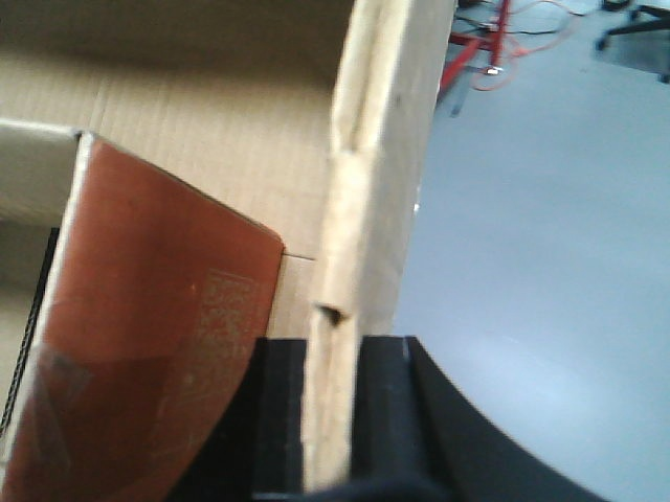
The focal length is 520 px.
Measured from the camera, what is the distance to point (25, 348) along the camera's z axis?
286 mm

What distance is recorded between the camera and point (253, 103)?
285 mm

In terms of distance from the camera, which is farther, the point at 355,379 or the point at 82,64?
the point at 82,64

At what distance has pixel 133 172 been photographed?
0.517 ft

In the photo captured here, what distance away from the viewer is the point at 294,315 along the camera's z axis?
0.28 meters

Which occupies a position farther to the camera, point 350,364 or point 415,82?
point 415,82

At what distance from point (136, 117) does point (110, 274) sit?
0.550ft

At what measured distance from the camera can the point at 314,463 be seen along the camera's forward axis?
78mm

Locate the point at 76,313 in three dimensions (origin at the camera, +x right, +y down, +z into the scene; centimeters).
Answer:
(-7.1, 2.2, 14.4)

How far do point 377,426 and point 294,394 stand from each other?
0.63 inches

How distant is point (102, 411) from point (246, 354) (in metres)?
0.11

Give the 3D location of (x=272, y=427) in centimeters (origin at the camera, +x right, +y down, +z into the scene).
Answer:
(-1.0, 3.1, 8.3)

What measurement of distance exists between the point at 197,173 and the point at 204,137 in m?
0.02

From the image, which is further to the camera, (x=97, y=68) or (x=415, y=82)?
(x=97, y=68)

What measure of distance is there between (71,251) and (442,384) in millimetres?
106

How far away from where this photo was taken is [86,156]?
0.14m

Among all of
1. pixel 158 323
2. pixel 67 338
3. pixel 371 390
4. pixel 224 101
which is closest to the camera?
pixel 371 390

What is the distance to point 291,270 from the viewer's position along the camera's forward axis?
0.912ft

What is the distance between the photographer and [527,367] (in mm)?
1328

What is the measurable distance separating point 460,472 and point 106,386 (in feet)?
0.42

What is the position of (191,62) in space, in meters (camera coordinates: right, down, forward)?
(-0.080, -0.097, 0.294)

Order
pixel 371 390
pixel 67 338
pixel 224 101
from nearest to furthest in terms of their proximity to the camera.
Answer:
1. pixel 371 390
2. pixel 67 338
3. pixel 224 101

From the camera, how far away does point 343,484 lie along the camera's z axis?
0.07m
